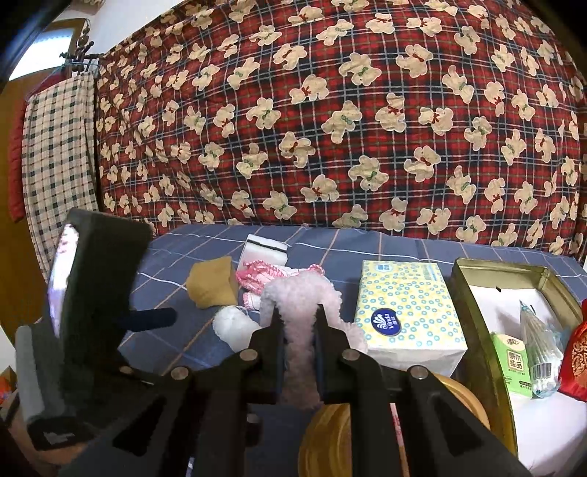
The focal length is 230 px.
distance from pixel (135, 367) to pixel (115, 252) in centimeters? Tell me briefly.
Straight line: 19.3 cm.
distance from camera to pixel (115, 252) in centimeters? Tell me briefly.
The depth is 6.1 cm.
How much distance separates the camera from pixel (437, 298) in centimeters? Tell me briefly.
16.8 cm, roughly.
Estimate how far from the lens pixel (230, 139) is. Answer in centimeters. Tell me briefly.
Roughly 43.1 cm from the viewpoint.
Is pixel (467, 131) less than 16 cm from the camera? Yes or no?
no
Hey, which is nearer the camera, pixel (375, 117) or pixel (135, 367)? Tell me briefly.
Pixel (135, 367) is closer to the camera.
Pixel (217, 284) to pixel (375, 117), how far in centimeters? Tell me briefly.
It comes to 37.6 cm.
